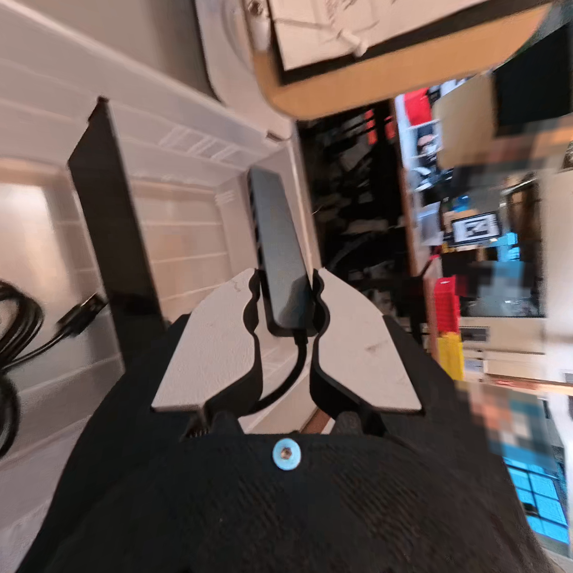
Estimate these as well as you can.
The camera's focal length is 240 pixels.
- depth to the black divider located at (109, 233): 6.0 inches
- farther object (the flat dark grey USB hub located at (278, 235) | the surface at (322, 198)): the surface at (322, 198)
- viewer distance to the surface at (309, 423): 16.3 inches
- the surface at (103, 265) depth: 6.7 inches
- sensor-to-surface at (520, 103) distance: 38.9 inches
